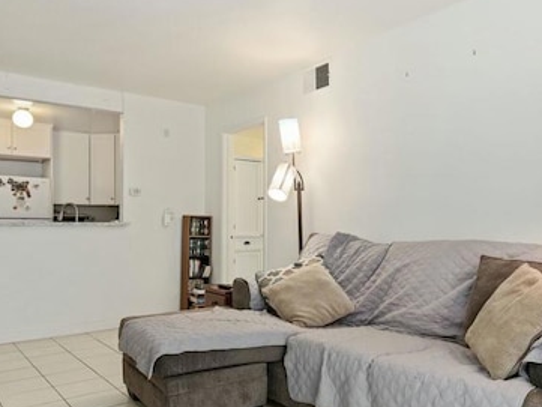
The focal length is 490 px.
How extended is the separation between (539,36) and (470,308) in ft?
5.05

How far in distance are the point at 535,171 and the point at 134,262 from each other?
415 cm

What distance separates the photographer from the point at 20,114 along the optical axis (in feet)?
17.6

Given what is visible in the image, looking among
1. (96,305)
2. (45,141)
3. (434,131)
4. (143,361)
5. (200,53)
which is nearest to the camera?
(143,361)

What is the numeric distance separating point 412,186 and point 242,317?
144 centimetres

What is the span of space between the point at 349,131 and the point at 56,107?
3371 mm

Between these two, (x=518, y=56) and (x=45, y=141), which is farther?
(x=45, y=141)

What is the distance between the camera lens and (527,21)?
2678 millimetres

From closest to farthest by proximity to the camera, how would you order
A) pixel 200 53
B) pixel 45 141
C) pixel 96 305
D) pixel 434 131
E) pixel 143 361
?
pixel 143 361 < pixel 434 131 < pixel 200 53 < pixel 96 305 < pixel 45 141

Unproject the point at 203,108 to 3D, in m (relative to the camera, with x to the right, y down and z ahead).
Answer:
(-0.78, -1.11, 5.93)

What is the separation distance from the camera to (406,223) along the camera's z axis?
3.33 meters

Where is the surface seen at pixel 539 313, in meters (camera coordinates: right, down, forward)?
(1.01, 0.41, 1.75)

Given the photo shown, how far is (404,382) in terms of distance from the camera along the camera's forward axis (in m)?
1.94

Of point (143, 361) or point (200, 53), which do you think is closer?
point (143, 361)

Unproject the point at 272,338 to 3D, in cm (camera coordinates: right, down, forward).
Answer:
(1, 74, 266)

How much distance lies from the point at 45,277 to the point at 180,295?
4.65ft

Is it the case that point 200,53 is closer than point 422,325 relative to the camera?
No

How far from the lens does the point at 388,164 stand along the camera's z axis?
3.48 m

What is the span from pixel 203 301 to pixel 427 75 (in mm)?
3445

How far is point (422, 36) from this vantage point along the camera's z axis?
3.27 metres

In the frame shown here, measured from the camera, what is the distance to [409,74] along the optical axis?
132 inches

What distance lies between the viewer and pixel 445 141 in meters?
3.08

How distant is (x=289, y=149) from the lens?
4.09 metres
